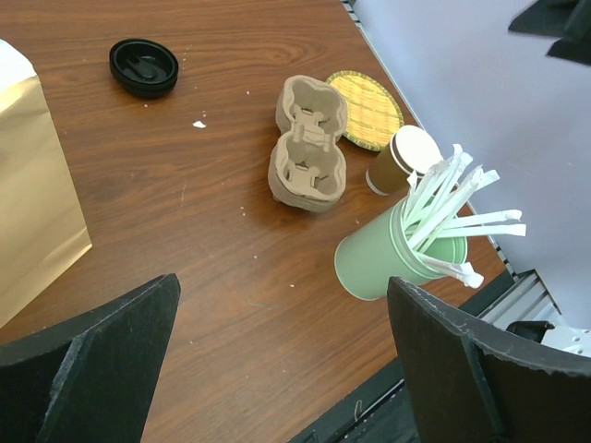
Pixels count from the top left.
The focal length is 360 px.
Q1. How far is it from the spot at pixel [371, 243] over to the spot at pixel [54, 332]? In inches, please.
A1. about 16 inches

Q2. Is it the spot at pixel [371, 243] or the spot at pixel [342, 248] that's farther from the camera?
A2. the spot at pixel [342, 248]

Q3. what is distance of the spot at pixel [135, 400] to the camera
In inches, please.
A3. about 4 inches

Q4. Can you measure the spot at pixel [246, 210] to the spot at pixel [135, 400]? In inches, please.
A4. about 16 inches

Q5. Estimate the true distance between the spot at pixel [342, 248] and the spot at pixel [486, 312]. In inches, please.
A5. about 13 inches

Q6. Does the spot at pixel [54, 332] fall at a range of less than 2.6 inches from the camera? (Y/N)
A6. N

